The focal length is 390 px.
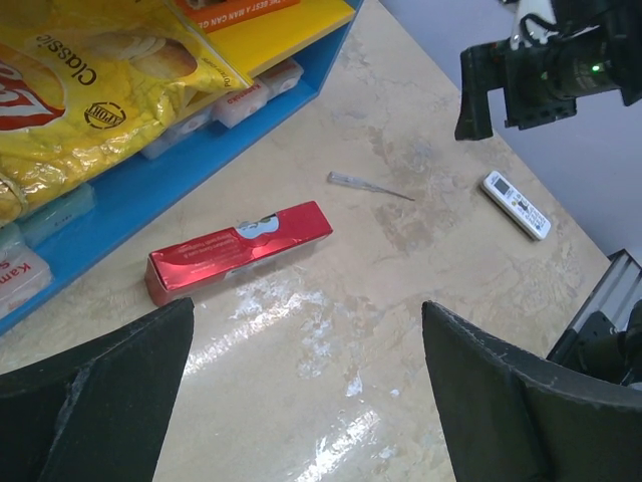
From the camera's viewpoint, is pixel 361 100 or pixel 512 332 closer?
pixel 512 332

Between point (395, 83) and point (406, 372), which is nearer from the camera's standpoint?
point (406, 372)

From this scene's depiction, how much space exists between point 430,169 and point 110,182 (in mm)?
446

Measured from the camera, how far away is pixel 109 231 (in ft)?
1.201

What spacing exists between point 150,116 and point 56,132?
0.185 ft

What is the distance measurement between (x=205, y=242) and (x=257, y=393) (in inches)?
5.82

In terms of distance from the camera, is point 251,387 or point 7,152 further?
point 251,387

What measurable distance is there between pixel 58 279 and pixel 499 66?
1.597ft

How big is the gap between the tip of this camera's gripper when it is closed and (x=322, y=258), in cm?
31.1

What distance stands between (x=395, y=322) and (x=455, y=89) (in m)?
0.526

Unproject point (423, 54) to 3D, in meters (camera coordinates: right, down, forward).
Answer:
(0.193, -0.379, 0.779)

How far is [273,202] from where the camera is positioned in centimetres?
47.0

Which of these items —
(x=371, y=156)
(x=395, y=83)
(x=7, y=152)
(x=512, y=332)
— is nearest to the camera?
(x=7, y=152)

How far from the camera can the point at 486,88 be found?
43.9 cm

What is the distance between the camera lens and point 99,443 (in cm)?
8.6

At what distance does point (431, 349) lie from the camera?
0.440 feet

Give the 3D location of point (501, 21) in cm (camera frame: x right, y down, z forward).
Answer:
(31.5, -40.4, 70.2)

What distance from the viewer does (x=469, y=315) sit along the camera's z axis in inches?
19.93

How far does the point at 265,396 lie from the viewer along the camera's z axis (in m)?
0.364

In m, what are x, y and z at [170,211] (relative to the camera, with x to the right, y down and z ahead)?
(-0.167, -0.035, 0.413)

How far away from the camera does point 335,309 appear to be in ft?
1.426

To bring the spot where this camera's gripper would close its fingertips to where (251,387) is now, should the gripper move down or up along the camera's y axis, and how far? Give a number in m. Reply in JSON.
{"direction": "down", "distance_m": 0.109}

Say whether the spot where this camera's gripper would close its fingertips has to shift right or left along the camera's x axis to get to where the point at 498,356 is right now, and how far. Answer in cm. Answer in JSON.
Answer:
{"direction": "right", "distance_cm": 4.8}

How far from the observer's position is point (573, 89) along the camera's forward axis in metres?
0.367

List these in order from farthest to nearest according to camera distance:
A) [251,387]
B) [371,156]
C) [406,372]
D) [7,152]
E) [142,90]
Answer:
[371,156], [406,372], [251,387], [142,90], [7,152]

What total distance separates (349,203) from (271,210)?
110 mm

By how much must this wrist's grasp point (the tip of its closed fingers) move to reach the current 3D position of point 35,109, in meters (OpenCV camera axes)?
(-0.169, -0.106, 0.086)
